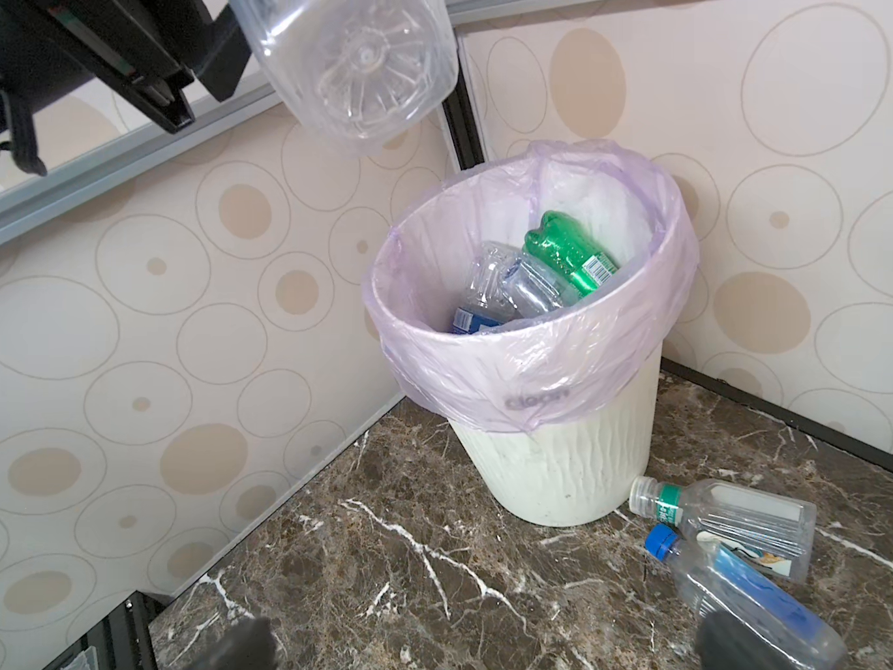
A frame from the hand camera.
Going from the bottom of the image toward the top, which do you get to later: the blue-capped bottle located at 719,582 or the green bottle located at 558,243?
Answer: the green bottle
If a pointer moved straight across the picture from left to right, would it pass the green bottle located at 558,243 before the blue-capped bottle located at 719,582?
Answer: yes
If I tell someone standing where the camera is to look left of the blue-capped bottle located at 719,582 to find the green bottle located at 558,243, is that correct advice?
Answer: yes
